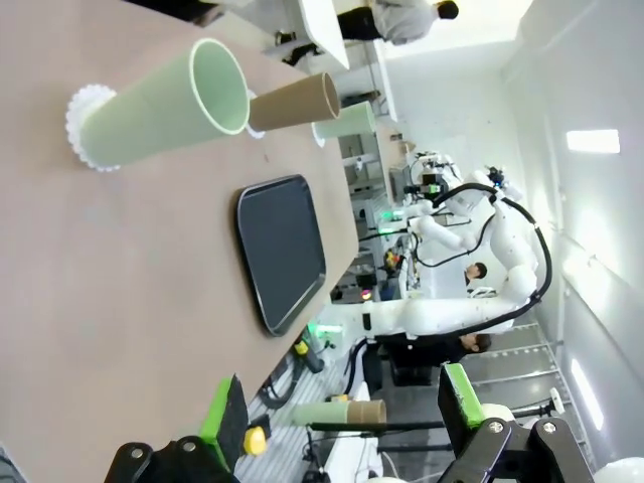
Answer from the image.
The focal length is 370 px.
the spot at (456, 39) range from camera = 133.3 inches
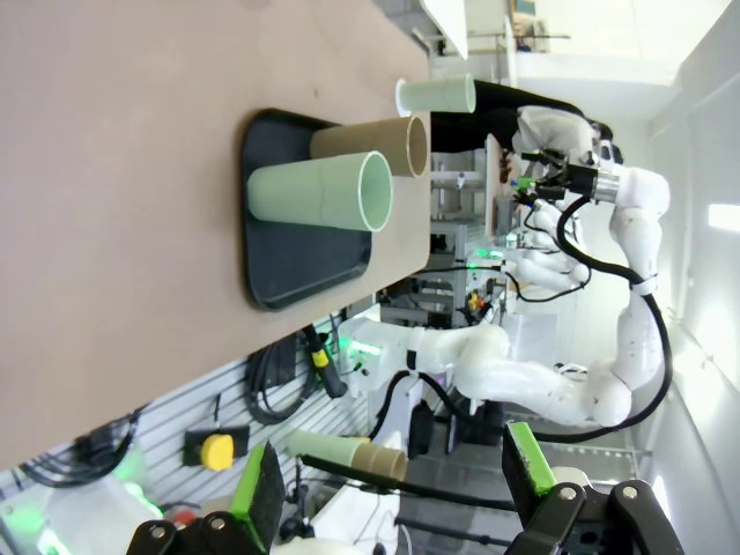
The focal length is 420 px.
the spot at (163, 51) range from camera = 13.4 inches
